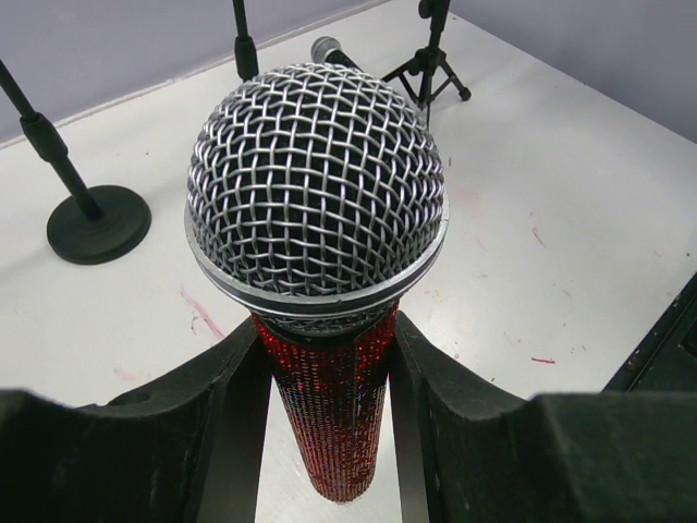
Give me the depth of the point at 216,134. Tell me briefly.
Looking through the camera, the point at 216,134 is about 7.4 centimeters away.
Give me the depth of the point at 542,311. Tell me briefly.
Looking through the camera, the point at 542,311 is about 46.0 centimeters away.
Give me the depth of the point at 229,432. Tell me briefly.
Looking through the camera, the point at 229,432 is about 8.9 centimeters away.
